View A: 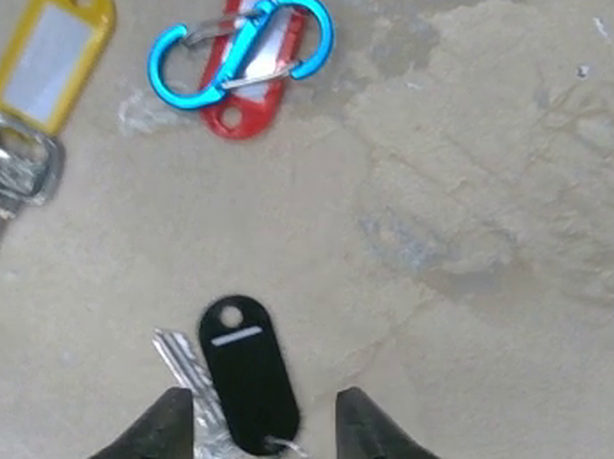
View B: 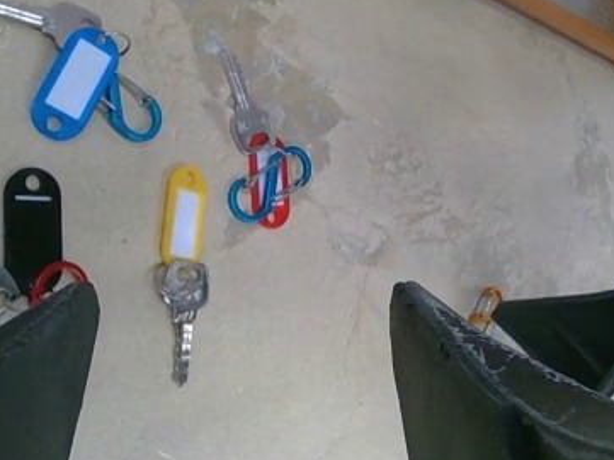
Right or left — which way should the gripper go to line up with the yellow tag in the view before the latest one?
left
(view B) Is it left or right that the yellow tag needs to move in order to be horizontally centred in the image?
right
